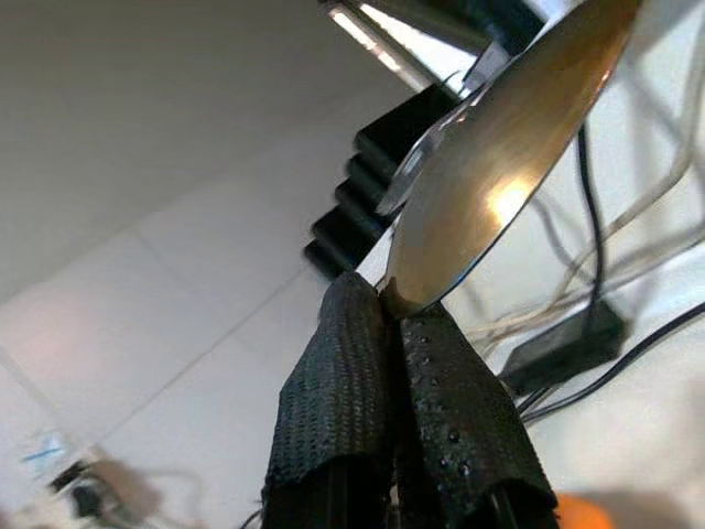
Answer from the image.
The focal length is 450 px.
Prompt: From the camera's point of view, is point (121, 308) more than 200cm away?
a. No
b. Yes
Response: a

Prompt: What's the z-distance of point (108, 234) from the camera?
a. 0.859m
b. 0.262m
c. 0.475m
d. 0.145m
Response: a

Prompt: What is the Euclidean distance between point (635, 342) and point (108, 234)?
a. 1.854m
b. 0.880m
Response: b

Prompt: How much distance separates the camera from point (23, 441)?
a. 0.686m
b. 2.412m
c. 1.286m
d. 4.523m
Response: a

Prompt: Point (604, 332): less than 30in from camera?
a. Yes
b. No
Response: a

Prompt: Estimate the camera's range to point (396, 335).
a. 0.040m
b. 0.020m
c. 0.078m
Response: c

